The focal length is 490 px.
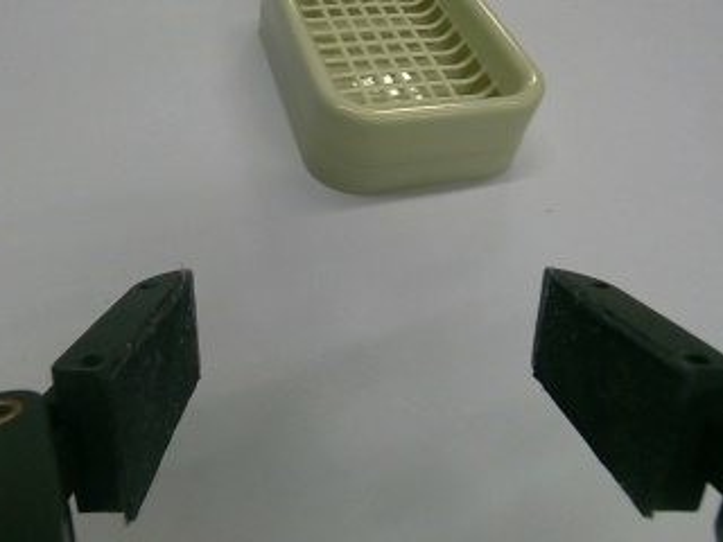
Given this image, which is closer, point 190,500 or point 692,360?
point 692,360

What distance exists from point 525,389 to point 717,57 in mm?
234

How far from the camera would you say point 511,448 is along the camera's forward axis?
13.8cm

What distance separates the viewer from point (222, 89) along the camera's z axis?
200 mm

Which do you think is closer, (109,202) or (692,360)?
(692,360)

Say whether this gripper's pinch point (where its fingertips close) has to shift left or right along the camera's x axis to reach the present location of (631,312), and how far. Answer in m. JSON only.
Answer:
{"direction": "right", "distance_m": 0.044}

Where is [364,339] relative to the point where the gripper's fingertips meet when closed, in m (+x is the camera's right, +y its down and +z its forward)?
(0.002, 0.013, 0.035)

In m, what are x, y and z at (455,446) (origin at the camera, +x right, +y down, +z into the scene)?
(0.025, 0.048, 0.136)

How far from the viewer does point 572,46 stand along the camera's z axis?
0.258 meters

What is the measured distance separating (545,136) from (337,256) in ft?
0.366

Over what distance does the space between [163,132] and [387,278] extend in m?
0.103

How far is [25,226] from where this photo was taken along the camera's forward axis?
0.492 ft

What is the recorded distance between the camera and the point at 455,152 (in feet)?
0.572

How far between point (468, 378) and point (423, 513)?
0.040 m

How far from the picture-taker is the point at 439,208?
0.597 feet

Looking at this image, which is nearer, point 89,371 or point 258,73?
point 89,371

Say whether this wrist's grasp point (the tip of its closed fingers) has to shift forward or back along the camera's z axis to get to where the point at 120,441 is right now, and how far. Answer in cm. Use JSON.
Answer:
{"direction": "back", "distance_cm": 5.0}

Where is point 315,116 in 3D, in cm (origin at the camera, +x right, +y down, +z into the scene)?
(-1.6, -5.3, 16.7)

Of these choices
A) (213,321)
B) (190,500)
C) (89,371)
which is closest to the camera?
(89,371)

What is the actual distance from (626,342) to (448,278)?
8.8cm

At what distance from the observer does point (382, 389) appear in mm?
141

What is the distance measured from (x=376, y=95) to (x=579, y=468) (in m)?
0.142

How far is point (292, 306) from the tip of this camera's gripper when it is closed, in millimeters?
42

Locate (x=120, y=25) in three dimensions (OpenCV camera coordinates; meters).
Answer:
(-0.110, -0.112, 0.213)

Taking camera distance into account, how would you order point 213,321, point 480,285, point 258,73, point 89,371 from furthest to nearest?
1. point 258,73
2. point 480,285
3. point 213,321
4. point 89,371

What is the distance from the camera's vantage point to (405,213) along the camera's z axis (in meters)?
0.178

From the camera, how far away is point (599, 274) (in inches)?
6.97
